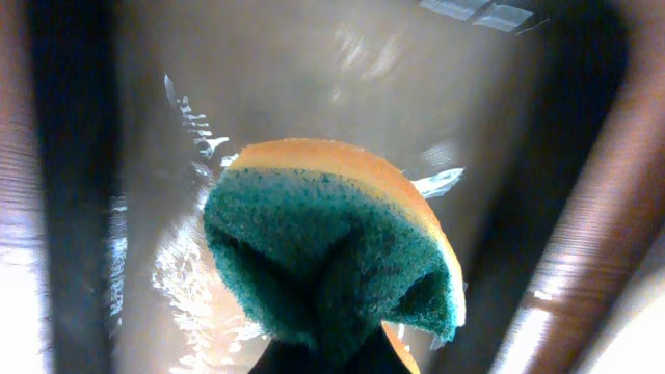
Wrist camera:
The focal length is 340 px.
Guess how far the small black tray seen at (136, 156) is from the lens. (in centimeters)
It's about 13.9 centimeters away.
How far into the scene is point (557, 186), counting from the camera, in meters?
0.140 meters or so.
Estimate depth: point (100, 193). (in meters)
Point (100, 193) sits about 0.138 meters away.
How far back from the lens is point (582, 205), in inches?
Point (582, 205) sits about 6.8 inches away.
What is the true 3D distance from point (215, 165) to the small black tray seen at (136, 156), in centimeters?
It's about 3.2 centimeters.
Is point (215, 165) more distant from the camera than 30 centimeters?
No.
